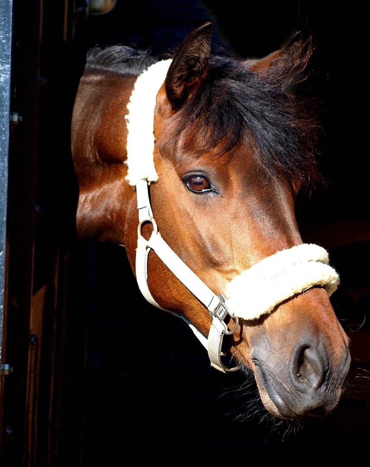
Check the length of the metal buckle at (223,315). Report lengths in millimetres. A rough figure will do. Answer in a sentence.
End to end, the metal buckle at (223,315) spans about 61 mm.
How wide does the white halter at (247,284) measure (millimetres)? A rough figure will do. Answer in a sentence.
The estimated width of the white halter at (247,284) is 270 mm.
